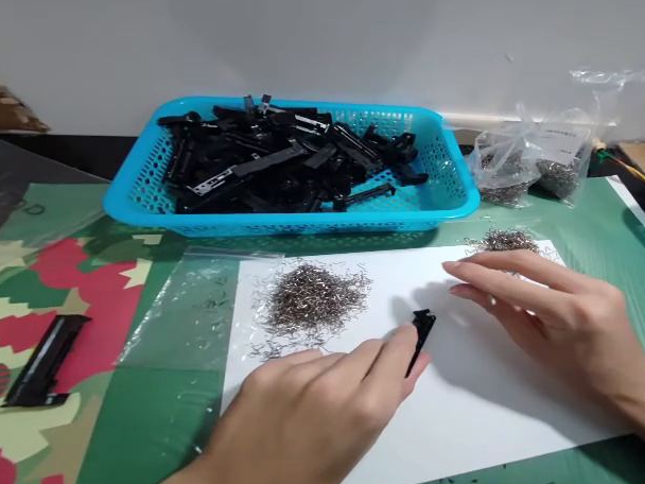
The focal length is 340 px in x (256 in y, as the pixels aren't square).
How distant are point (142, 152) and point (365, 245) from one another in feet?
0.675

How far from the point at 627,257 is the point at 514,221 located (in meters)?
0.127

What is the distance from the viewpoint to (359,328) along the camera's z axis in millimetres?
266

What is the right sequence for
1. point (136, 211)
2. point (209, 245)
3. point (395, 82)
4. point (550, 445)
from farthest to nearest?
1. point (395, 82)
2. point (209, 245)
3. point (136, 211)
4. point (550, 445)

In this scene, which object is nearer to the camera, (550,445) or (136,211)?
(550,445)

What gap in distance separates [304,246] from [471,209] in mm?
155

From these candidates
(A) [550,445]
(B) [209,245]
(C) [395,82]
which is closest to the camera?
(A) [550,445]

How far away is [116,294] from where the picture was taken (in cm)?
30.4

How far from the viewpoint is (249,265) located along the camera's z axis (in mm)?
309

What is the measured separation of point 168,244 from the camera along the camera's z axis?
0.331 metres

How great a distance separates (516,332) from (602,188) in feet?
1.044

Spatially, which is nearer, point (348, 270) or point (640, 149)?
point (348, 270)

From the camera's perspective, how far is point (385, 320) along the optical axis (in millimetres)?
269

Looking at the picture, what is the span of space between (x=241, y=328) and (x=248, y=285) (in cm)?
4.3

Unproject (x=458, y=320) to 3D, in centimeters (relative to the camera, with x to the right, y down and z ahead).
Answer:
(11.0, 8.6, 26.3)

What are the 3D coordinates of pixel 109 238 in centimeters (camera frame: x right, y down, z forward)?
(-16.7, -0.6, 34.0)

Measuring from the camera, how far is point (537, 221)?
0.322 metres

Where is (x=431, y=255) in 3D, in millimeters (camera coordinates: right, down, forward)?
(100, 17, 302)

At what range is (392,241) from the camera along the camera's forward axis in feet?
1.044

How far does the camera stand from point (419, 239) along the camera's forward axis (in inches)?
12.50

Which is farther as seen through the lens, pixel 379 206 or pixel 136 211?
pixel 379 206

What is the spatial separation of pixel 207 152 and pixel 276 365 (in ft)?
0.802

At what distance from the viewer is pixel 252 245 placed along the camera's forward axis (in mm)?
325
